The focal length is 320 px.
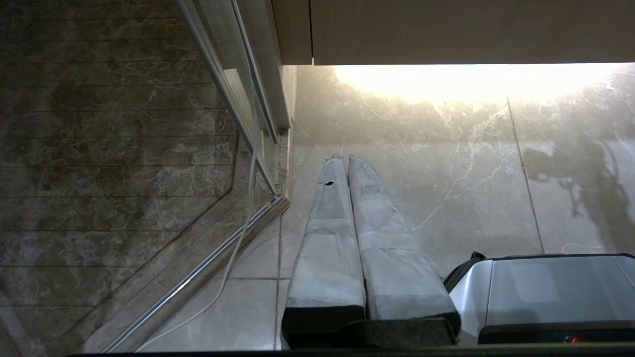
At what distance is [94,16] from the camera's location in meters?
0.95

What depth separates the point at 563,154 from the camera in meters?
0.77

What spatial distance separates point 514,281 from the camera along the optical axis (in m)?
0.45

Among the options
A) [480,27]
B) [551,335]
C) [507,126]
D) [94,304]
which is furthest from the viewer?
[507,126]

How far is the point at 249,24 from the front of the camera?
1.557 ft

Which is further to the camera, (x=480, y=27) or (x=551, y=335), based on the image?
(x=480, y=27)

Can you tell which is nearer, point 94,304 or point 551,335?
point 551,335

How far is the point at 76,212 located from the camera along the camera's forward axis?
2.401ft

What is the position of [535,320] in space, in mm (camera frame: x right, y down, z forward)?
(307, 186, 432)

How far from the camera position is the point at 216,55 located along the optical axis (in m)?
0.31

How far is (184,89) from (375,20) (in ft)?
1.83

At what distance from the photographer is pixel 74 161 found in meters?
0.78

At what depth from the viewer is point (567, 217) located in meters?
0.72

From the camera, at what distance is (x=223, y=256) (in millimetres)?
685

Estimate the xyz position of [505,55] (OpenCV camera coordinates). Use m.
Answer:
(0.373, -0.252, 0.602)

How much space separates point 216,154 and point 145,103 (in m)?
0.26

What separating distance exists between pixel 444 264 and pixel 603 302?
286mm

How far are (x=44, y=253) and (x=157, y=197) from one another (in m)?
0.26

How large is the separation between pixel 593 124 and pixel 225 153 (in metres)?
0.94

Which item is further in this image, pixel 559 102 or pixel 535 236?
pixel 559 102

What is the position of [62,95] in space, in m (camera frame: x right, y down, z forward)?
(-0.679, -0.245, 0.860)

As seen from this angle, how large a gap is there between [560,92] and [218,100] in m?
0.92

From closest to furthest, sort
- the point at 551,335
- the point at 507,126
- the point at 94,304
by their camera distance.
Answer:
the point at 551,335 → the point at 94,304 → the point at 507,126
